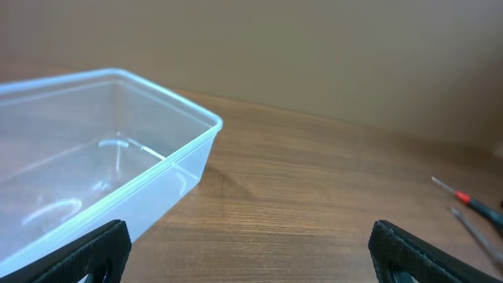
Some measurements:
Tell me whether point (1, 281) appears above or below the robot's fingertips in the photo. Below.
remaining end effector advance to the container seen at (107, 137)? 27 centimeters.
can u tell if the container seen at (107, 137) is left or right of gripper Left.
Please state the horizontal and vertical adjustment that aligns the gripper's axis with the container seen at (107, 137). Left by 22 centimeters / down by 9 centimeters.
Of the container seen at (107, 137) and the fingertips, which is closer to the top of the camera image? The container seen at (107, 137).
